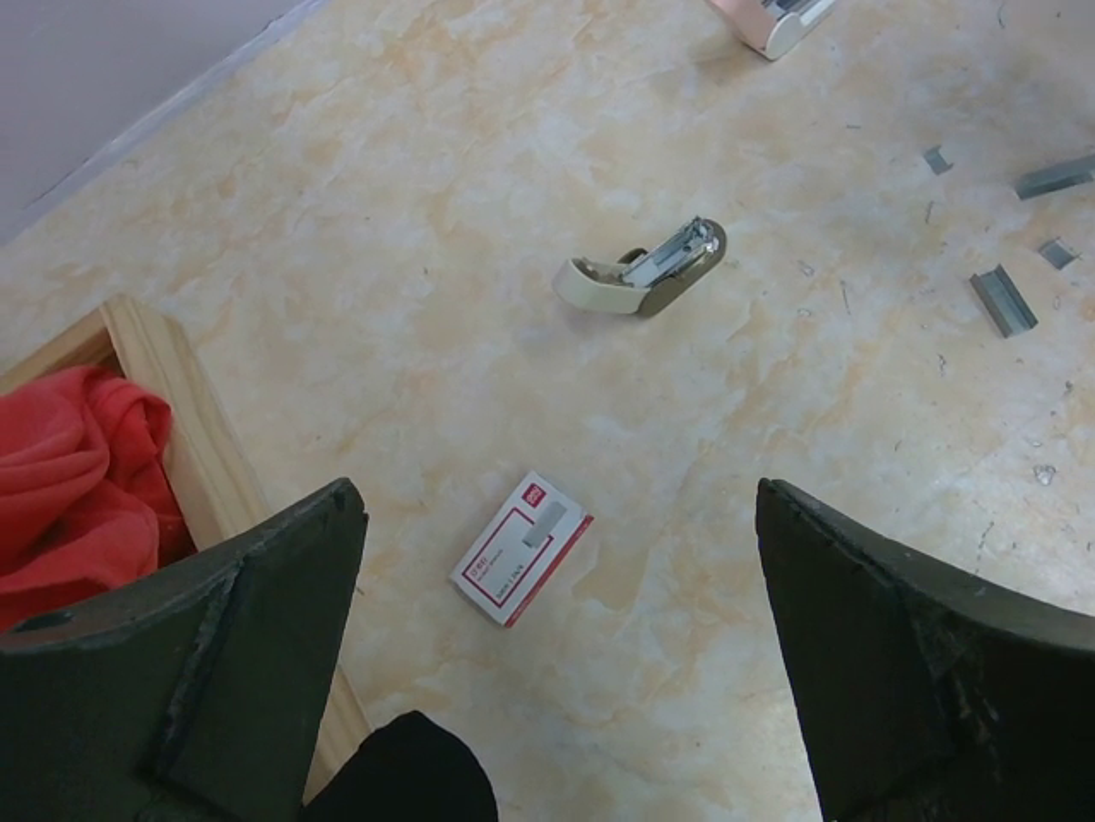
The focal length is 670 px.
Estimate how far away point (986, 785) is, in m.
0.070
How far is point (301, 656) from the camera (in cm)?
11.4
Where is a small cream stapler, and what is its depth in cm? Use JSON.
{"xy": [640, 283], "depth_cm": 34.5}
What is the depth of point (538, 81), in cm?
42.6
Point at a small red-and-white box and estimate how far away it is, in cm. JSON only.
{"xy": [538, 526], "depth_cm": 32.9}
